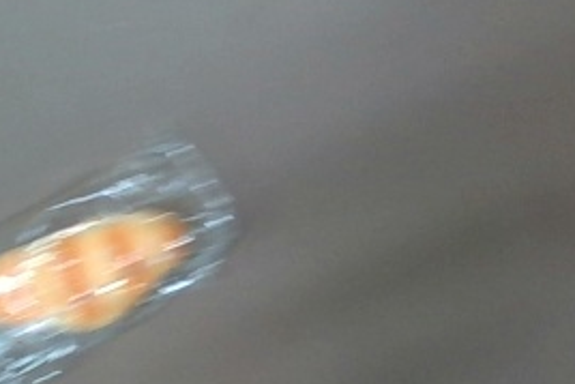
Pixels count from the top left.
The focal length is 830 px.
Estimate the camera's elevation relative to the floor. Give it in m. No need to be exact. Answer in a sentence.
The camera is at 0.50 metres.

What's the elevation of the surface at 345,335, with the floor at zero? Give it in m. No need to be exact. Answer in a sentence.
Its height is 0.00 metres.

